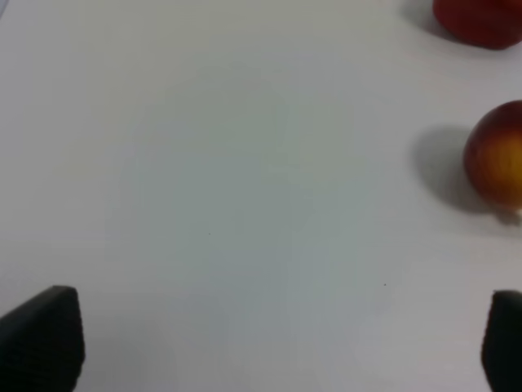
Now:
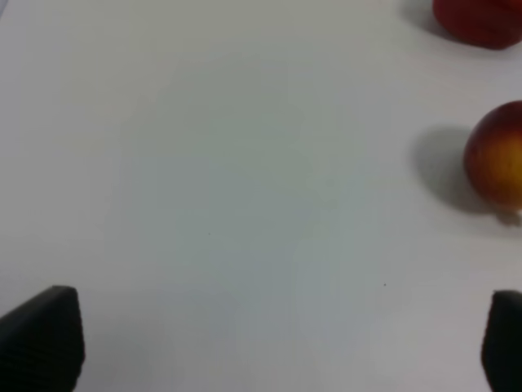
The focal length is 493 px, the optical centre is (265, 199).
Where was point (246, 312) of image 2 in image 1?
[246, 312]
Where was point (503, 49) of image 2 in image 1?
[503, 49]
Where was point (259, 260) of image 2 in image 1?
[259, 260]
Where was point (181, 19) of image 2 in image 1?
[182, 20]
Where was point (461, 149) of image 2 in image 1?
[461, 149]
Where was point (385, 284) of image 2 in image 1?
[385, 284]
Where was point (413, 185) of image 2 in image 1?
[413, 185]
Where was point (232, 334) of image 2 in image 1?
[232, 334]
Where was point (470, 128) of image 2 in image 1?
[469, 128]
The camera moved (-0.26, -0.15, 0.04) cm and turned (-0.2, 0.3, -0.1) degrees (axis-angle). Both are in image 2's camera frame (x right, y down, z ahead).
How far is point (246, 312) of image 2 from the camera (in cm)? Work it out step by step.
Match in image 1: (246, 312)
Lens distortion: small
With the camera's turn undone = (246, 312) rotated by (0.2, -0.3, 0.1) degrees = (243, 310)
Disparity in x = 243 - 246 = -3 px, too small to triangulate
Depth ≈ 34.6 cm
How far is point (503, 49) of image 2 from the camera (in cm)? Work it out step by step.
Match in image 1: (503, 49)
Lens distortion: small
With the camera's turn undone = (503, 49) rotated by (0.2, -0.3, 0.1) degrees = (500, 48)
Disparity in x = 500 - 503 = -3 px, too small to triangulate
Depth ≈ 48.6 cm
